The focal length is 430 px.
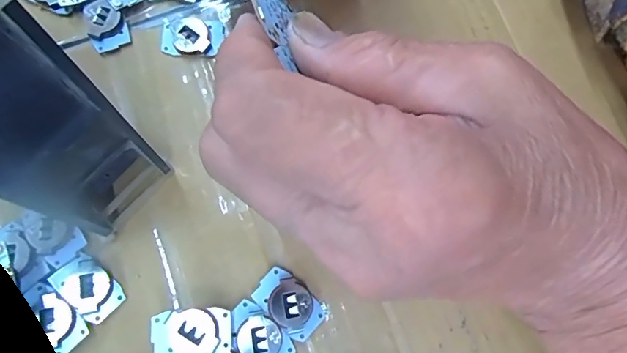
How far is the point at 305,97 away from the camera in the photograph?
0.301 ft

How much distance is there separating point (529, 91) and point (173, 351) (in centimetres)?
14.8

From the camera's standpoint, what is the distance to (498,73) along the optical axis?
10.8 cm

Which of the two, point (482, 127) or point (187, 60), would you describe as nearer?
point (482, 127)

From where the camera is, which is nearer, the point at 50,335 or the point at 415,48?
the point at 415,48

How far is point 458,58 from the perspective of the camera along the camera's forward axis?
11.3cm

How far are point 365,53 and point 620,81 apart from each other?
6.01 inches

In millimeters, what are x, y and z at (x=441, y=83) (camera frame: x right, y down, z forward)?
(33, -24, 112)

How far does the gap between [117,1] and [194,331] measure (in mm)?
155

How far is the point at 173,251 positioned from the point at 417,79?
0.129 metres

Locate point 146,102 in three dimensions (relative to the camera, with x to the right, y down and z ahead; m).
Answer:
(-0.079, -0.035, 0.201)

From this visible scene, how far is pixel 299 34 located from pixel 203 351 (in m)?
0.119

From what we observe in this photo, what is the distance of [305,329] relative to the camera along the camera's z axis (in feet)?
0.580

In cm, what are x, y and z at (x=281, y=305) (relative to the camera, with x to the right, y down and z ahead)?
(-1.3, 5.3, 17.5)

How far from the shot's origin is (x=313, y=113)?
0.296ft

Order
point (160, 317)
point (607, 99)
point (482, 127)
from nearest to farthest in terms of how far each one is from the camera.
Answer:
point (482, 127)
point (160, 317)
point (607, 99)

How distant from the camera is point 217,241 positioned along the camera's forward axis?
0.189 m

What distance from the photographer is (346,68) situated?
0.120m

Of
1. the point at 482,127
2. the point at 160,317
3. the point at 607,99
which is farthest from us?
the point at 607,99

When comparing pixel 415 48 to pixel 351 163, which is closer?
pixel 351 163

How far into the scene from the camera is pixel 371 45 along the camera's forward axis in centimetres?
12.1

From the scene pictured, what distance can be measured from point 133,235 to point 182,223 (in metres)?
0.022

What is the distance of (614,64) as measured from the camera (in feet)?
0.666
